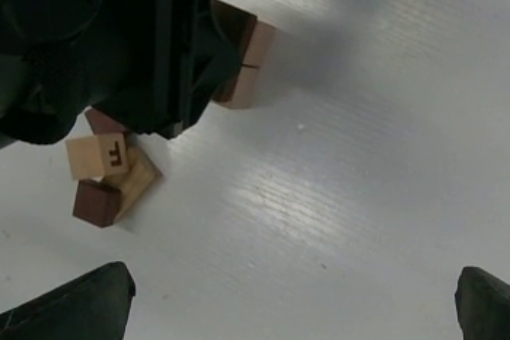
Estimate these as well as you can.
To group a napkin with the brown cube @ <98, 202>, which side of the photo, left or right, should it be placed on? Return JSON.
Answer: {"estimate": "left"}
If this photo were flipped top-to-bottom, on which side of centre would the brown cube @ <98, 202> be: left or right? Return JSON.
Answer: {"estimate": "left"}
